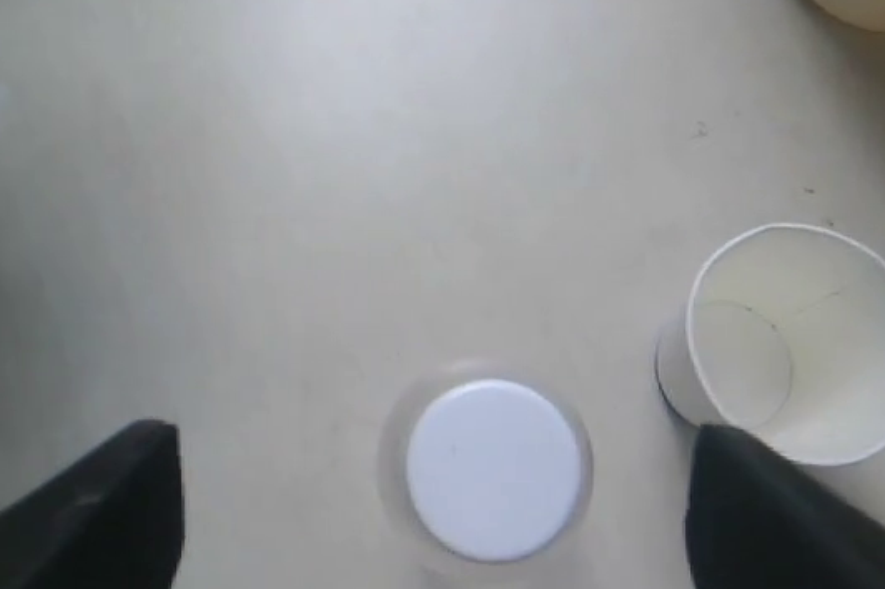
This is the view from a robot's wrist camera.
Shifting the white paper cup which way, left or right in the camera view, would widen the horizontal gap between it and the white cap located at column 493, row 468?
right

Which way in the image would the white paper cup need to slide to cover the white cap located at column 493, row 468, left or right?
left

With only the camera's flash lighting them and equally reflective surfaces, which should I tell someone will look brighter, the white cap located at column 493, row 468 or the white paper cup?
the white cap

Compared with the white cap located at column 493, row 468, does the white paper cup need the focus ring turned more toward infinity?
yes

